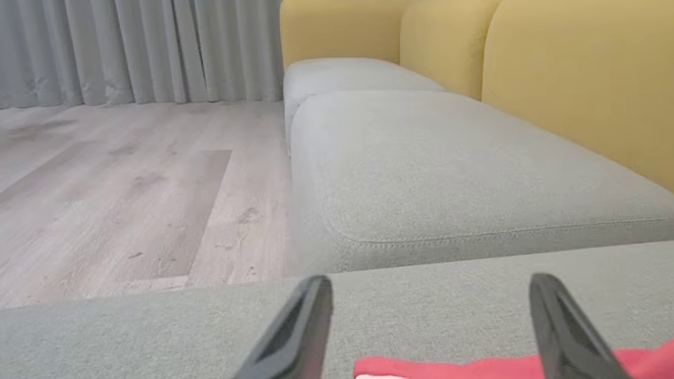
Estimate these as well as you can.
The range from the camera to the spot at pixel (415, 181) is 0.69 metres.
The distance of the spot at pixel (268, 237) from the spot at pixel (60, 286) is about 0.49 metres.
Seen from the camera, of the spot at pixel (89, 246) and the spot at pixel (60, 286) the further one is the spot at pixel (89, 246).
The spot at pixel (486, 286) lies at a distance from the spot at pixel (89, 246) of about 1.31 metres.
